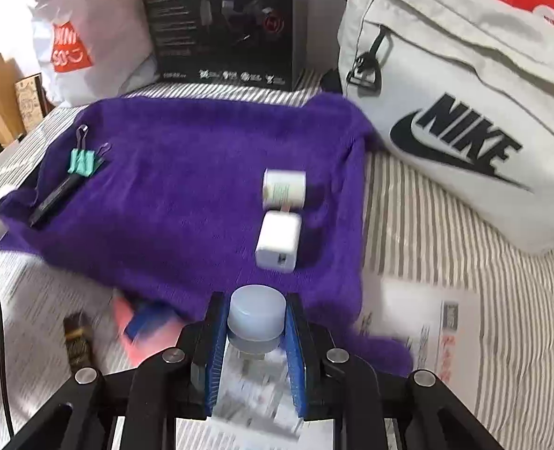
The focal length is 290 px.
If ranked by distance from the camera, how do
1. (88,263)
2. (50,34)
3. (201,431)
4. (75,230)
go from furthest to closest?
(50,34), (75,230), (88,263), (201,431)

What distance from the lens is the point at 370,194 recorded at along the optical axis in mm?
251

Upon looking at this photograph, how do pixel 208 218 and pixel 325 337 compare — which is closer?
pixel 325 337

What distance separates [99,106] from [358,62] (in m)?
0.31

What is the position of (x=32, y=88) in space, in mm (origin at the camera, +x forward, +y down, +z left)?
(511, -387, 665)

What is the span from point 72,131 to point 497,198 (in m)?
0.46

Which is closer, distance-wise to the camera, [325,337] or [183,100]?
[325,337]

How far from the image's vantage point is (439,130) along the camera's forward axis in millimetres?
213

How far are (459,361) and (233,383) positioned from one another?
6.04 inches

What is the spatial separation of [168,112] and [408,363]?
325 mm

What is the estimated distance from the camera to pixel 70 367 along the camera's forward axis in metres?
0.14

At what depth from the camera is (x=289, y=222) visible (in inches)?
7.57

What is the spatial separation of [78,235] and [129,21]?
12.04 inches

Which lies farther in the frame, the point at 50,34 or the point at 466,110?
the point at 50,34

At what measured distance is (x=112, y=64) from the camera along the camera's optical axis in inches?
12.58

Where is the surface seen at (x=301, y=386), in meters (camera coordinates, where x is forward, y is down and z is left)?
(0.069, 0.043, -0.007)

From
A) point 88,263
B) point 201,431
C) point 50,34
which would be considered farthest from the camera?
point 50,34

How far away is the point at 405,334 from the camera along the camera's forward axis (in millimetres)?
171

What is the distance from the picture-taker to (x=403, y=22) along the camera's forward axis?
0.19 m

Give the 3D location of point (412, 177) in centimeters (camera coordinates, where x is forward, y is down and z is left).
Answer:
(26.7, -4.8, -13.8)

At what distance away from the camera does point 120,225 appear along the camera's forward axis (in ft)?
0.73

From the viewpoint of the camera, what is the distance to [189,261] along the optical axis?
0.669 feet

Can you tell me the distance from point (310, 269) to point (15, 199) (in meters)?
0.30
